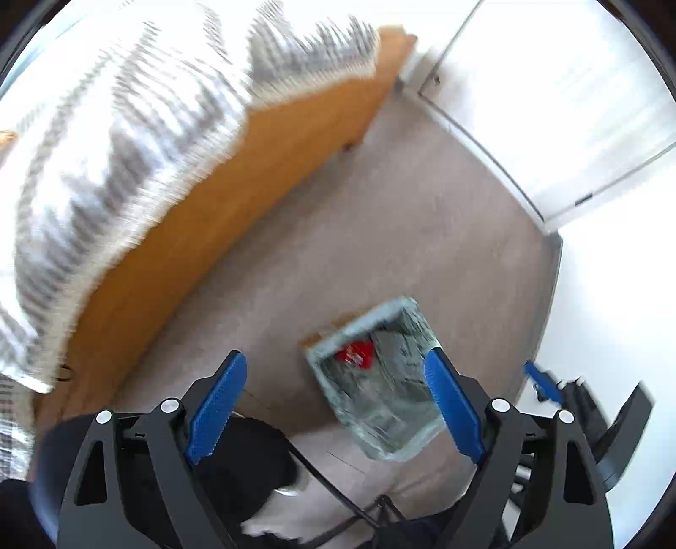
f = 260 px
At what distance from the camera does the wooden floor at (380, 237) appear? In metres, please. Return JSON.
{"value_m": 0.686}
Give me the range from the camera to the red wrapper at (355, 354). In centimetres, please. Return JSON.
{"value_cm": 56.3}
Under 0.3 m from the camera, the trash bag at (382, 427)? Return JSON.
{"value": false}
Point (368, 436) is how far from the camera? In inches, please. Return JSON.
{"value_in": 15.4}
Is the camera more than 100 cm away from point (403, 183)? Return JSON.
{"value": false}
